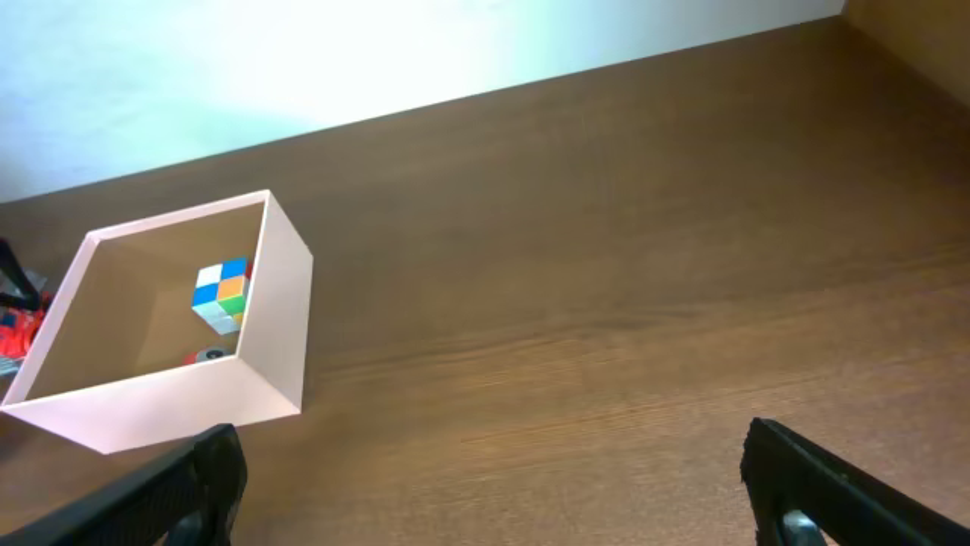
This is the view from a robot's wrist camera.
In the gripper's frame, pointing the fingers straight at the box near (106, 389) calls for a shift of 275 millimetres left and 155 millimetres down.
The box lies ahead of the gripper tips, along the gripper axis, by 215 millimetres.
